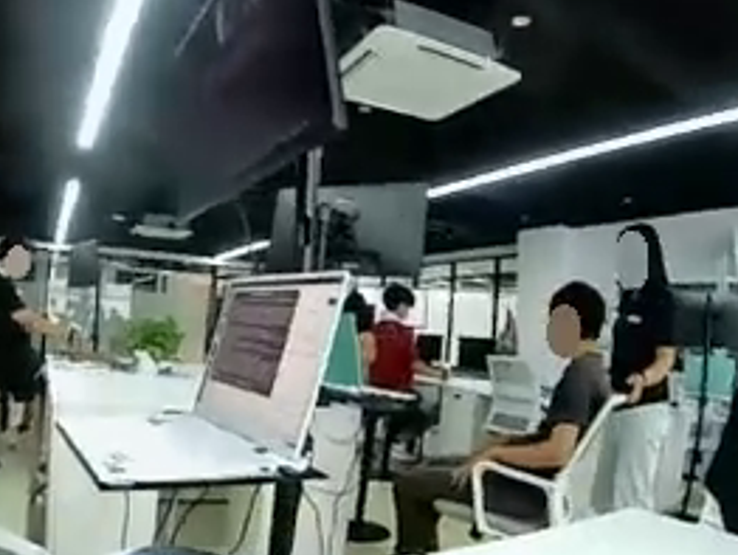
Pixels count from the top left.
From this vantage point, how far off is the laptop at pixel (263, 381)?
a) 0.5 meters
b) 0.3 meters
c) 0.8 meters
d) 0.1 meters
c) 0.8 meters

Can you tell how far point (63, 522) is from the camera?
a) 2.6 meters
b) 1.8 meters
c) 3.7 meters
b) 1.8 meters

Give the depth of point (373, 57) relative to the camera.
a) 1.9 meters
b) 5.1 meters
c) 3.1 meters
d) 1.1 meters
c) 3.1 meters

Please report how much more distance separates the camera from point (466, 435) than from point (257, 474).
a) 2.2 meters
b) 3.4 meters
b) 3.4 meters

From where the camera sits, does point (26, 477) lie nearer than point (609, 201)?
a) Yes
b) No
a) Yes

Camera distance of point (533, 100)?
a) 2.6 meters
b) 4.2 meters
b) 4.2 meters

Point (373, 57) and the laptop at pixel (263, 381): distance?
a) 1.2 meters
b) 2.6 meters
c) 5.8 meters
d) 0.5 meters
b) 2.6 meters

